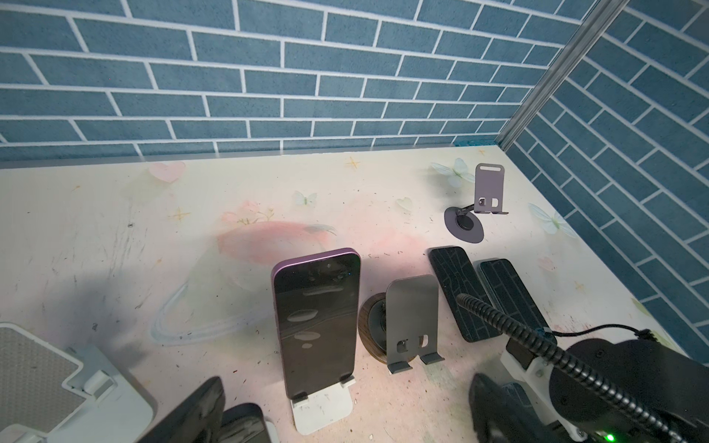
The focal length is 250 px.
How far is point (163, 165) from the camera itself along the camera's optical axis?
0.410 metres

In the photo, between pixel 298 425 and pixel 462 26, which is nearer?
pixel 298 425

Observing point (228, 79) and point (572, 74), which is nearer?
point (228, 79)

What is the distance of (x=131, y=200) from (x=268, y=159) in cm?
21.4

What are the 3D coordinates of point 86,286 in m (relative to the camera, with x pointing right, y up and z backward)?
(-0.312, -0.054, -0.296)

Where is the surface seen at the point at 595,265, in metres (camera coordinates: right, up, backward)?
(0.516, -0.054, -0.515)

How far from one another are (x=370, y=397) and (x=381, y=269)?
0.164 metres

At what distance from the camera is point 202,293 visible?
12.55 inches

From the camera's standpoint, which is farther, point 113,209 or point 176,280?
point 113,209

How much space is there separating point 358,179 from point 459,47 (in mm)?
291

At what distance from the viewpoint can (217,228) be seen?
371 millimetres

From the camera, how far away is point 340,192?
463 mm

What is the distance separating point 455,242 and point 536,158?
1.312ft

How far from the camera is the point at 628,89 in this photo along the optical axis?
0.481 metres

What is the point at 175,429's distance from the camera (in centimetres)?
6.7

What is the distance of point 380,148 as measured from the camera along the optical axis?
0.594m

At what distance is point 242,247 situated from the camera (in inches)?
14.30
